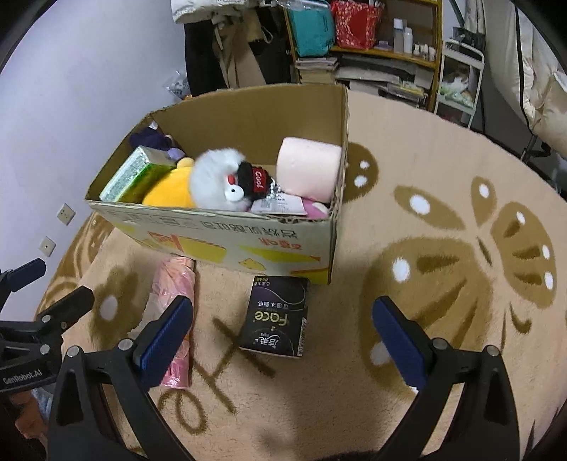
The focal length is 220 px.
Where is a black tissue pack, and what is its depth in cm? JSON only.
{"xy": [276, 315], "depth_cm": 15.8}
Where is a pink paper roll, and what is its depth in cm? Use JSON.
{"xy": [308, 166], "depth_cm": 16.4}
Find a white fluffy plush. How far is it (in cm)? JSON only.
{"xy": [216, 181], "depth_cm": 14.9}
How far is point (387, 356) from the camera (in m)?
0.145
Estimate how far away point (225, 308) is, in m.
0.192
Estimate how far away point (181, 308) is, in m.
0.090
